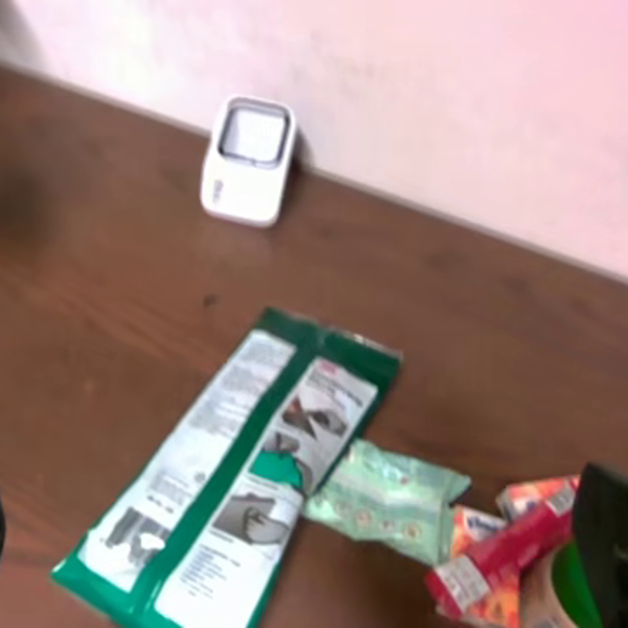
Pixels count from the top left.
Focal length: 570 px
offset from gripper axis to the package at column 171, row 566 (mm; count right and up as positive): (-71, -238)
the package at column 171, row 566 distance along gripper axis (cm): 20
